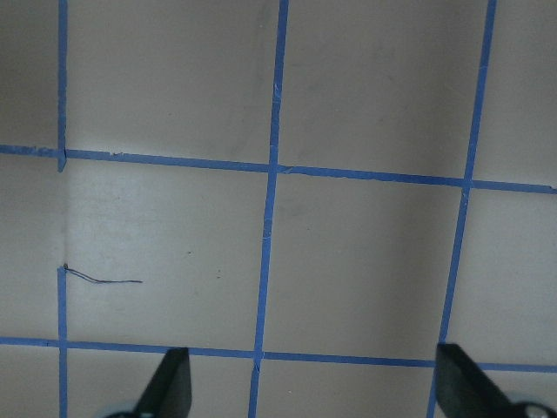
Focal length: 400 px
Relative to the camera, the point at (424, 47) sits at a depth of 464 millimetres.
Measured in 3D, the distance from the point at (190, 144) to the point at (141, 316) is 223 millimetres.
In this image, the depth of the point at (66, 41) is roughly 447 millimetres.
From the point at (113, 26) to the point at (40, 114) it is 131 millimetres.
